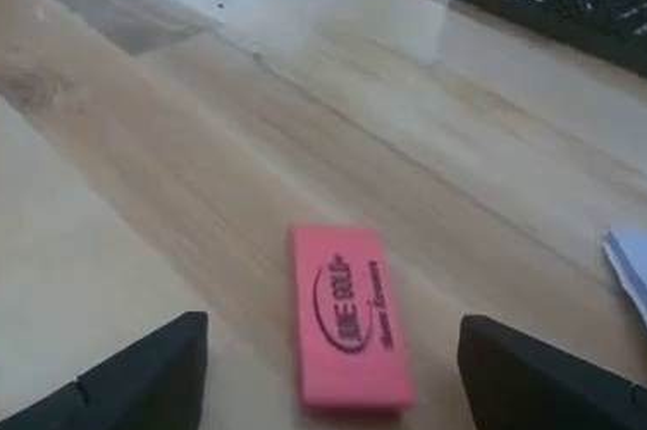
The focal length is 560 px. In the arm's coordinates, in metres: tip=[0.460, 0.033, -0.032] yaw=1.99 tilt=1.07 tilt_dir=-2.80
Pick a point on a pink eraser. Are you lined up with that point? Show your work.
Pink eraser: pixel (351, 313)
Spot straight below the gripper: (336, 332)
Gap right in the image ≈ -0.001 m
Gap up in the image ≈ -0.005 m (as if seen from straight overhead; perspective puts the point's pixel above the landing spot)
Image right, in the arm's axes = (cos(yaw), sin(yaw)) = (cos(1.99), sin(1.99)) = (-0.407, 0.913)
Image up, in the arm's axes = (-sin(yaw), cos(yaw)) = (-0.913, -0.407)
Move = gap right × image right + gap up × image up = -0.001 × (-0.407, 0.913) + (-0.005) × (-0.913, -0.407) = (0.005, 0.001) m
Goal = tip + move = (0.460, 0.033) + (0.005, 0.001) = (0.465, 0.034) m
Length of the move = √(0.005² + 0.001²) = 0.005 m
Lined up (within 0.02 m)? 0.005 < 0.02, so yes
